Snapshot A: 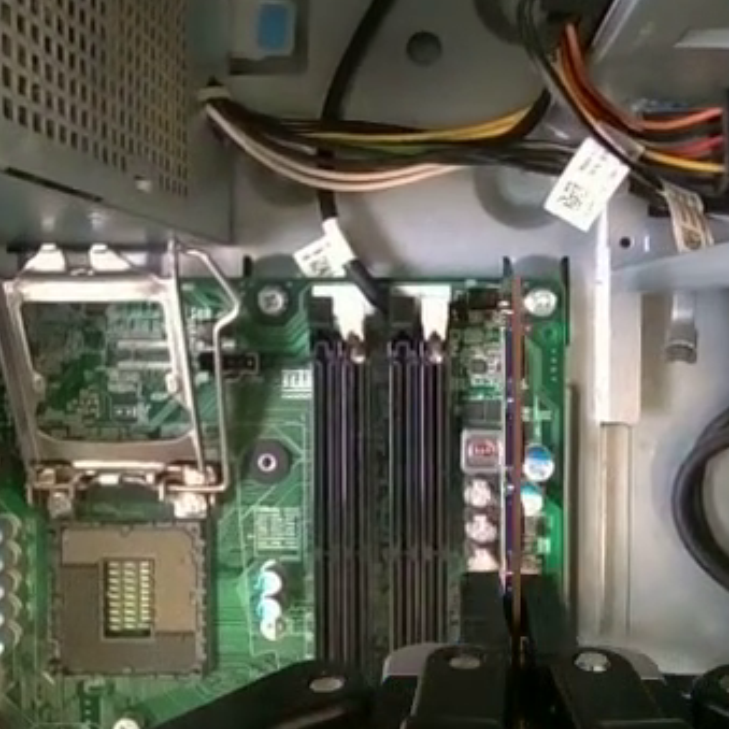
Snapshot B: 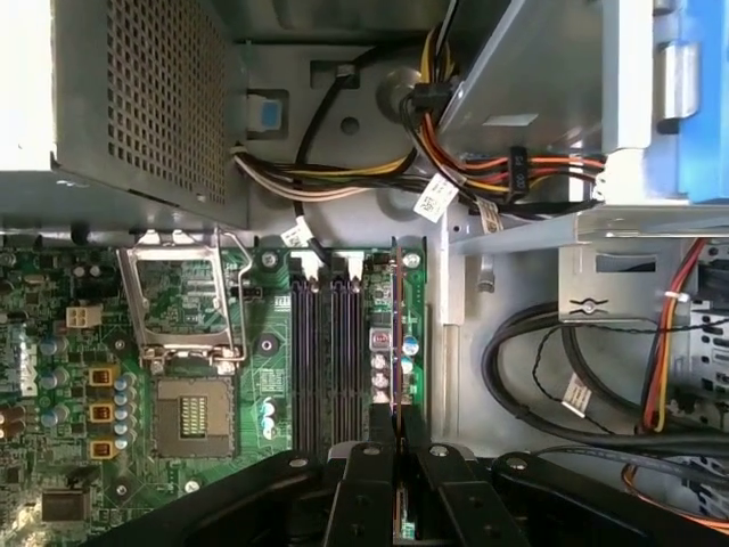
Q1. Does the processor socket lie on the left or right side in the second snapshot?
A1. left

